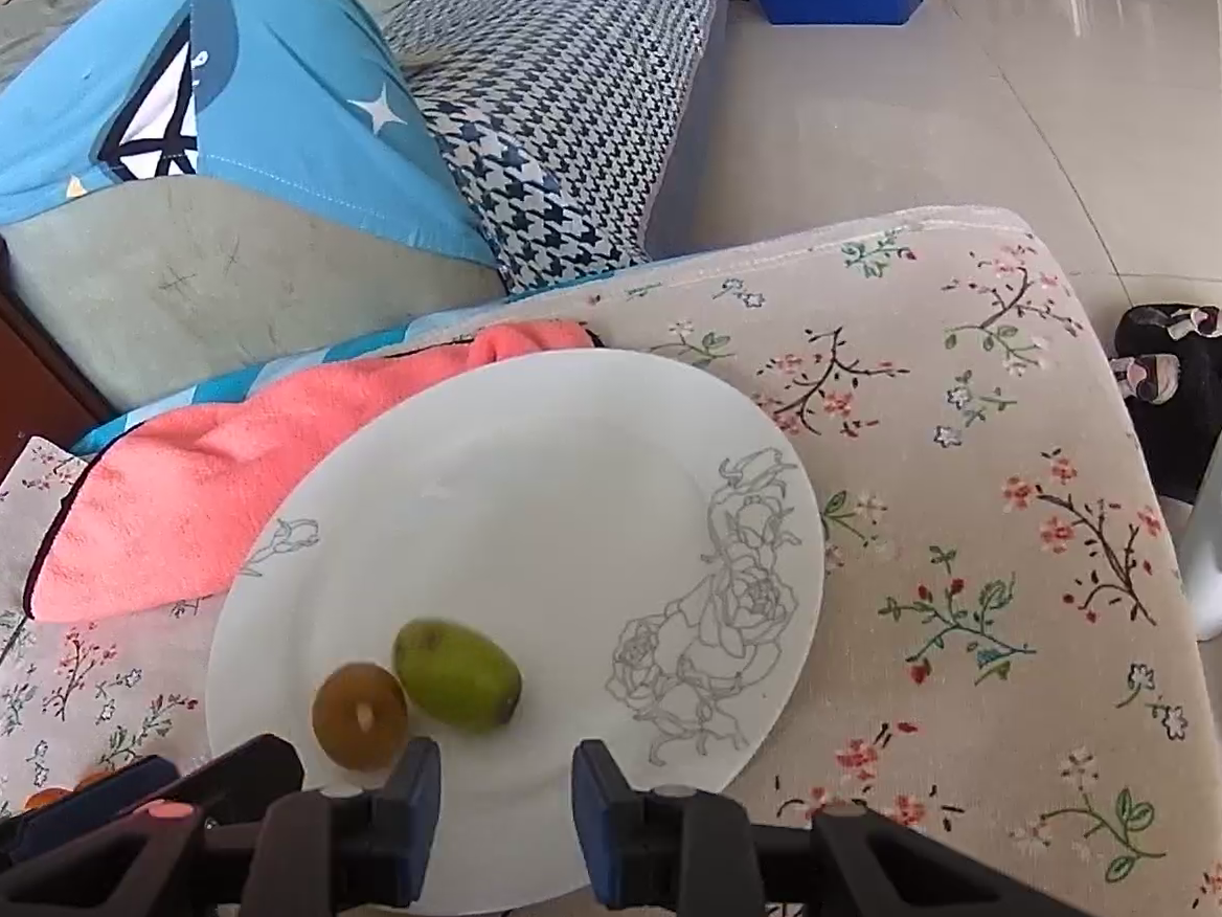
From the image, the width of the green fruit at (453, 671) is estimated at 2.7 centimetres.
The actual length of the green fruit at (453, 671) is close to 3.8 centimetres.
The distance from the camera to the white plate is 24.9 centimetres.
The estimated depth of the pink towel from the camera is 33.0 centimetres.
The camera depth at the green fruit at (453, 671) is 20.9 centimetres.
